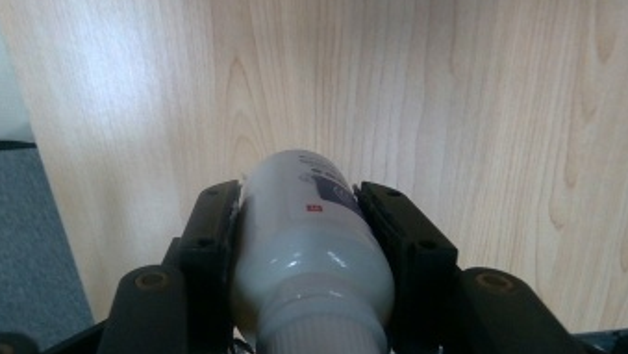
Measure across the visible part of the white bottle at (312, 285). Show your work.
Physical span ≈ 3.0 cm
Opposite edges: (232, 285), (391, 285)
Span in pixels = 391 - 232 = 159 px
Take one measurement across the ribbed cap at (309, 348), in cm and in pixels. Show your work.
Physical span ≈ 2.1 cm
Opposite edges: (258, 353), (385, 343)
Span in pixels = sqrt((385 - 258)^2 + (353 - 343)^2) = 127 px
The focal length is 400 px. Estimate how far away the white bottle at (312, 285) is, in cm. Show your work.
Distance = focal length * physical span / span in pixels = 400 * 3.0 / 159 = 7.5 cm
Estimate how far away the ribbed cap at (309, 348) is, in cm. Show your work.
Distance = focal length * physical span / span in pixels = 400 * 2.1 / 127 = 6.6 cm
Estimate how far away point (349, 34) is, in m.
0.23
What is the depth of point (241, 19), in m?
0.22
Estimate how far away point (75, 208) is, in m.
0.26
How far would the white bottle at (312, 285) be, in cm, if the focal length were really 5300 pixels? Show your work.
Distance = focal length * physical span / span in pixels = 5300 * 3.0 / 159 = 100.0 cm
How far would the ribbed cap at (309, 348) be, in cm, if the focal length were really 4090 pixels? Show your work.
Distance = focal length * physical span / span in pixels = 4090 * 2.1 / 127 = 67.6 cm
